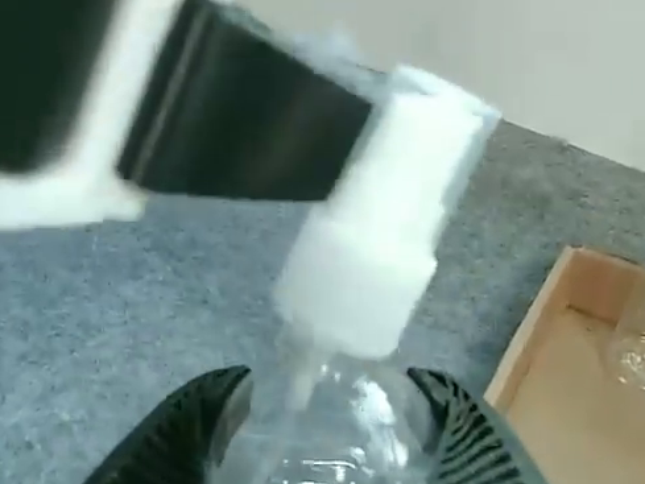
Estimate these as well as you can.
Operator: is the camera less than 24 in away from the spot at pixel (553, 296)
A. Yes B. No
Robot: A
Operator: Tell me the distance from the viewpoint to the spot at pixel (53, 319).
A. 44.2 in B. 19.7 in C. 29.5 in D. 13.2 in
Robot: D
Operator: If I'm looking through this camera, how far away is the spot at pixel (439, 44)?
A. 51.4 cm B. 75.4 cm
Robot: A
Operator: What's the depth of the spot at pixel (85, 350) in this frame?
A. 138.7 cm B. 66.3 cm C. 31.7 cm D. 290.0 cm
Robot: C
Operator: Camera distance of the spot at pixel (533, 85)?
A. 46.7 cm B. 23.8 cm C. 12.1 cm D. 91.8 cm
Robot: A
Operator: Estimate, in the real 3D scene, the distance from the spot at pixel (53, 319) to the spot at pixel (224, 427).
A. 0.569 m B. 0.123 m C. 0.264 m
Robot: C
